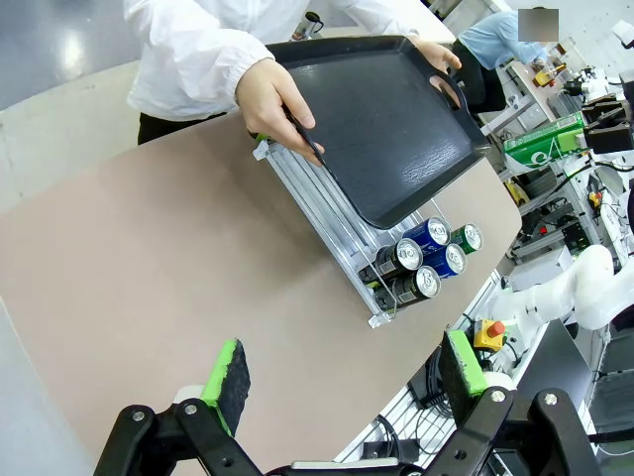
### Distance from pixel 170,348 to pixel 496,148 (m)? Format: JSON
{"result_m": 3.168}

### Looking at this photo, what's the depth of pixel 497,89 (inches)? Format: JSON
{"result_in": 89.8}

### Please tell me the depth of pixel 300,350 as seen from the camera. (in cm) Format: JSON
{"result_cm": 54.2}

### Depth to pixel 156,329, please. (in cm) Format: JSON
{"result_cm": 45.4}

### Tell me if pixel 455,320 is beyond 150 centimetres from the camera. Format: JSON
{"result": false}

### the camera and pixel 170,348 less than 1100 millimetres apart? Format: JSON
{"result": true}

